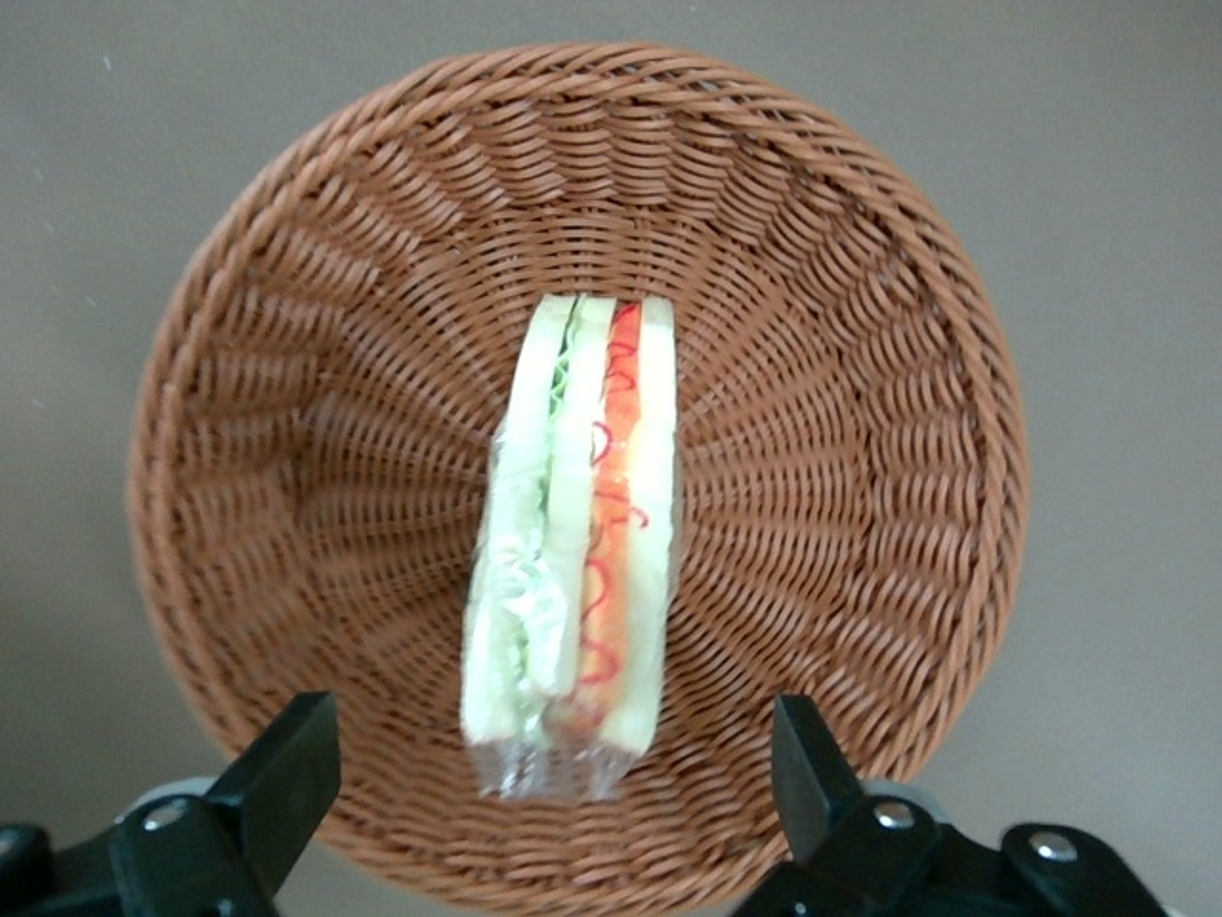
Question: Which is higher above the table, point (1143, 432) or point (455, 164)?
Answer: point (455, 164)

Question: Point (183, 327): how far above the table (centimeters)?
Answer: 5.5

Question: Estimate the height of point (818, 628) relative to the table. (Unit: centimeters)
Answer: 1.6

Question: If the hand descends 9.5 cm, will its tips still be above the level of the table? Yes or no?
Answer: Yes

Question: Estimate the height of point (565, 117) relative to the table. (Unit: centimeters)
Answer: 4.5

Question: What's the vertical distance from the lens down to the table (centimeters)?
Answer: 29.2

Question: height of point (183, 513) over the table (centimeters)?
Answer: 4.9

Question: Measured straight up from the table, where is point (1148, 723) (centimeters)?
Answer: 0.0

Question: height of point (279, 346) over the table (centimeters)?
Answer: 2.9

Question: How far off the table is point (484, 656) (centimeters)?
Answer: 11.9

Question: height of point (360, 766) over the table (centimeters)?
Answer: 3.8

